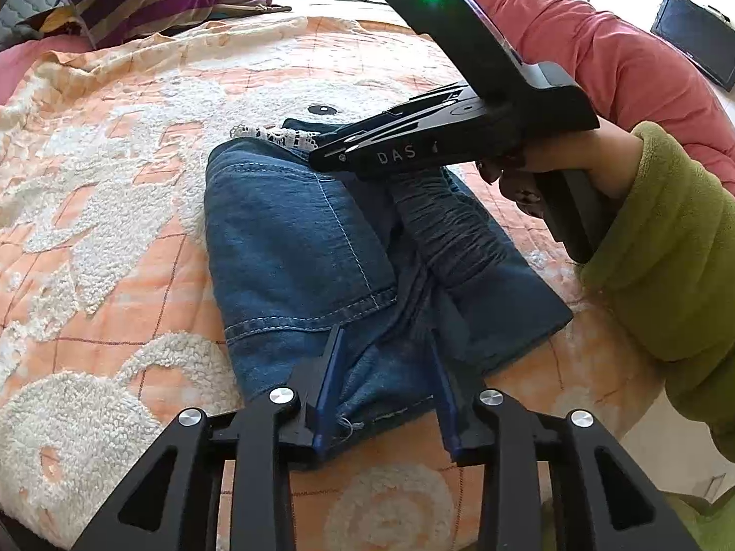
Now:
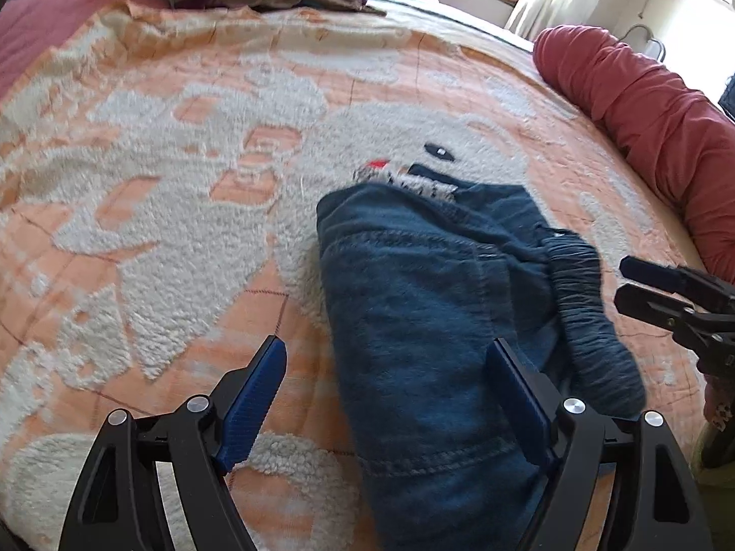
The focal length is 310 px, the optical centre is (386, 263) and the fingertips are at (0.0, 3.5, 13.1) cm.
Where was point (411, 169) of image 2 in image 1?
[283, 125]
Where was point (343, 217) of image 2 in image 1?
[219, 160]
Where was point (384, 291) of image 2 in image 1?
[241, 201]
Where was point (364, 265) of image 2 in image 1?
[229, 186]
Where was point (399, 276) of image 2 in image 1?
[254, 190]
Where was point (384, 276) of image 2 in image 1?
[243, 191]
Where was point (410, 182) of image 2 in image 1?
[275, 133]
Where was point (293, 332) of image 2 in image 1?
[189, 257]
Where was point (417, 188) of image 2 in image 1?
[281, 137]
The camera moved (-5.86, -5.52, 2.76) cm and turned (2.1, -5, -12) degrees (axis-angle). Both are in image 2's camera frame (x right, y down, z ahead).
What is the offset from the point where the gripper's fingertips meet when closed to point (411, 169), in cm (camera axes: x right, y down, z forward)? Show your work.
Same point in image 1: (283, 125)
Lens distortion: too large to triangulate
Depth ≈ 21.5 cm
Right of the camera ≈ 1.8 cm
Down from the camera ≈ -6.7 cm
From the fingertips = (right, down, depth) − fingertips = (1.8, -6.7, 21.5) − (0.0, 3.5, 13.1) = (1.8, -10.2, 8.4) cm
Would closing now pinch that exact spot? no
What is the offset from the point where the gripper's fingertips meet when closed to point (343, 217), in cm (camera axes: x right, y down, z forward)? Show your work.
Same point in image 1: (219, 160)
Lens distortion: too large to triangulate
Depth ≈ 15.1 cm
Right of the camera = (x − centre x) × depth / focal length = (343 − 386) × 15.1 / 310 = -2.1 cm
Down from the camera = (y − centre y) × depth / focal length = (217 − 263) × 15.1 / 310 = -2.2 cm
From the fingertips = (right, down, depth) − fingertips = (-2.1, -2.2, 15.1) − (0.0, 3.5, 13.1) = (-2.1, -5.7, 2.0) cm
Would closing now pinch that exact spot? no
